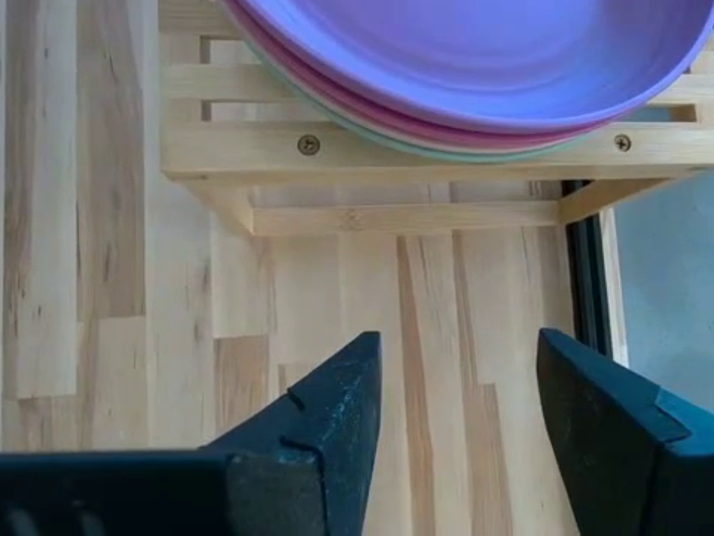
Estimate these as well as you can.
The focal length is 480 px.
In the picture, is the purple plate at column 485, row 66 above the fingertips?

Yes.

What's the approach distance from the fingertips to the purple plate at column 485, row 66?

Roughly 80 mm.

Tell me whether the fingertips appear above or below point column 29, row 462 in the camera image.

The fingertips appear above point column 29, row 462 in the camera image.

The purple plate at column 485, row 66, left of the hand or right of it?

The answer is right.

